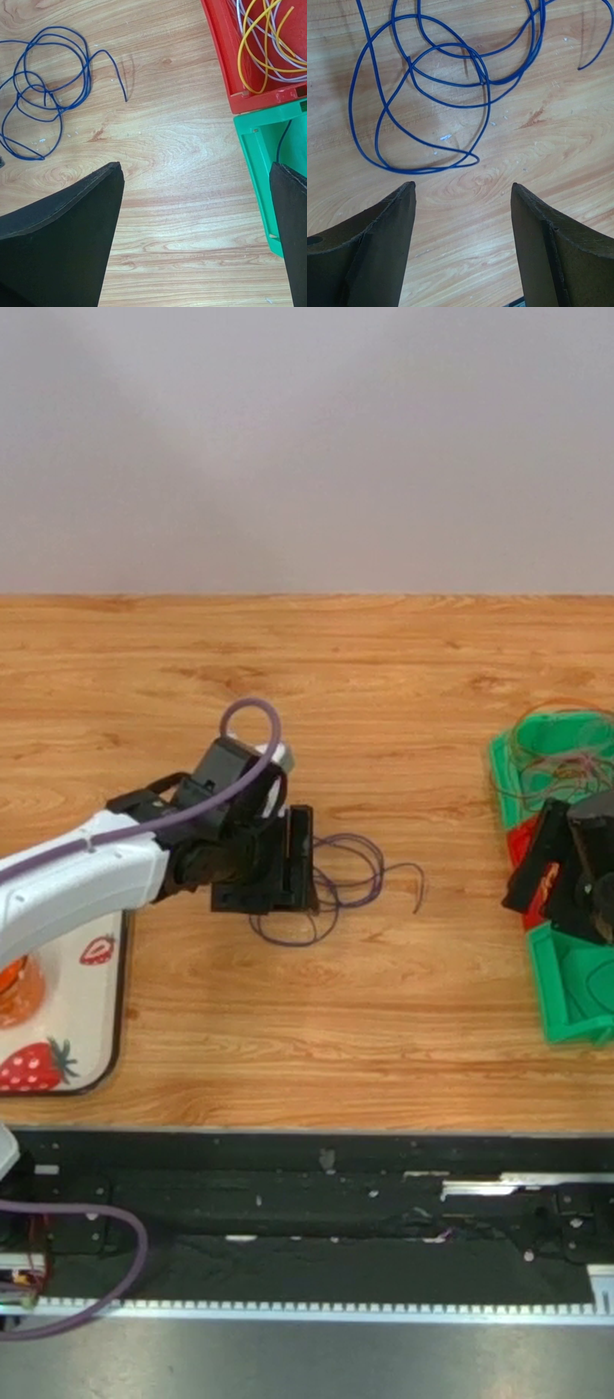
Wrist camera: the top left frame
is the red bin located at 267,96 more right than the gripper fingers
Yes.
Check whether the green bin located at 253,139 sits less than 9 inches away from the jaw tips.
Yes.
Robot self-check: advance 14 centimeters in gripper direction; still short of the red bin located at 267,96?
No.
